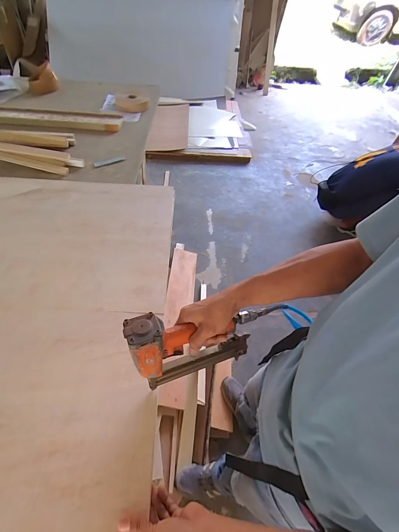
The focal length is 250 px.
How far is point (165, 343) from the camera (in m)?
0.428
